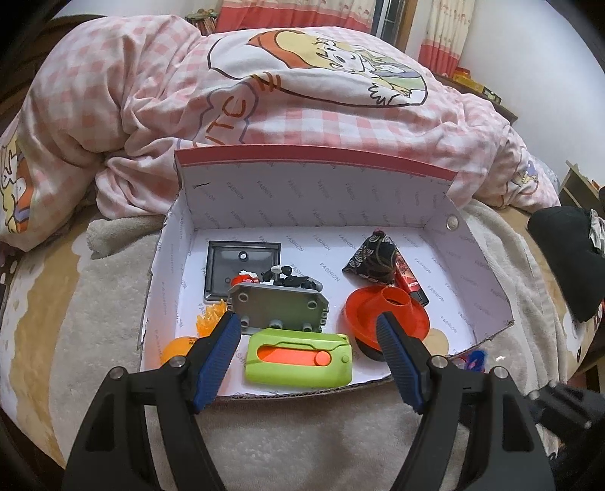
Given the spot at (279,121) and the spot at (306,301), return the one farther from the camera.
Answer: the spot at (279,121)
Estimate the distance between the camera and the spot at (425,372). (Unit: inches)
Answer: 2.6 in
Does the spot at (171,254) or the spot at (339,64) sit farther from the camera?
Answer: the spot at (339,64)
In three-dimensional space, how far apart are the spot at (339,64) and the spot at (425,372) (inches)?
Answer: 13.2 in
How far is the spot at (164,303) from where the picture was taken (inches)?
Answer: 5.4 in
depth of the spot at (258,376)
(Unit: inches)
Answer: 5.1 in
